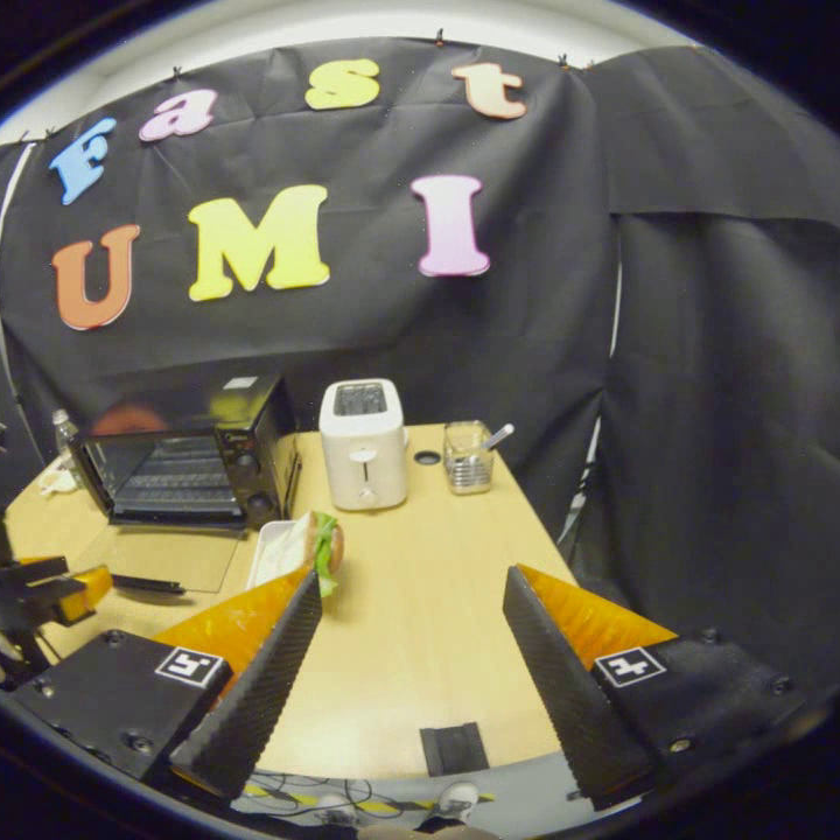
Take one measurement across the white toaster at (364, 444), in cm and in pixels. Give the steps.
Real span ~ 12.2 cm
Edges: (323, 450), (406, 438)
Apparent span = sqrt((406 - 323)**2 + (450 - 438)**2) = 84 px
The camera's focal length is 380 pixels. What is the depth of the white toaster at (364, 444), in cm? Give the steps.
Depth = focal length * real span / apparent span = 380 * 12.2 / 84 = 55.2 cm
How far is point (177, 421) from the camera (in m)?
0.472
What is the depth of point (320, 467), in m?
0.709
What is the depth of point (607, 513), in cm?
94.2
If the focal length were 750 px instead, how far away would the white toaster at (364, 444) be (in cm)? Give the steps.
Depth = focal length * real span / apparent span = 750 * 12.2 / 84 = 108.9 cm
